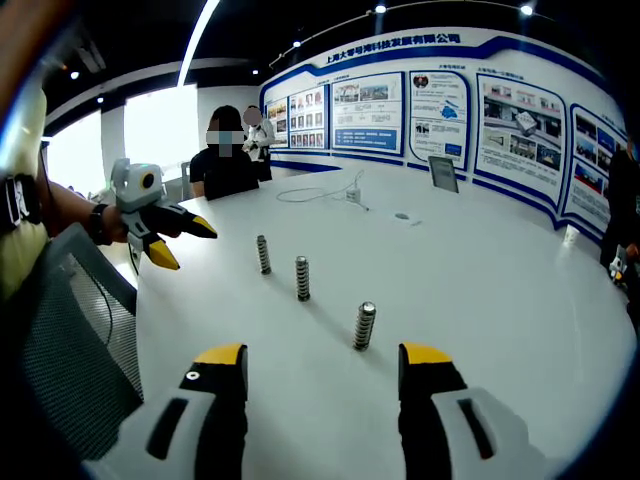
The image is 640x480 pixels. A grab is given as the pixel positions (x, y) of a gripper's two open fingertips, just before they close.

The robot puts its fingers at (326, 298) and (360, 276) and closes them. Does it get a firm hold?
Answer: No

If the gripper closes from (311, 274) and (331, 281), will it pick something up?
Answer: No

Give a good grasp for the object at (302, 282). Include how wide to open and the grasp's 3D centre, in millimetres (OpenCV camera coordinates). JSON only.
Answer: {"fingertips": [[285, 286], [319, 275]], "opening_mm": 44, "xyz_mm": [-25, 40, 244]}

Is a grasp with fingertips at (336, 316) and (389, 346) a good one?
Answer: Yes

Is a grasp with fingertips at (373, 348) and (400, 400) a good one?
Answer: No

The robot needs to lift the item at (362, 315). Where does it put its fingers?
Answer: [[352, 310], [374, 352]]

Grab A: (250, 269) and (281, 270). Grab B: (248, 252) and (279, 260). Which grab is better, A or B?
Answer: B

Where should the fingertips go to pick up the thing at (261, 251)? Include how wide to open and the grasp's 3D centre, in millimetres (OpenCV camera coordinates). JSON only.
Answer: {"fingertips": [[250, 251], [278, 261]], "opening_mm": 56, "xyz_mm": [-86, 13, 295]}

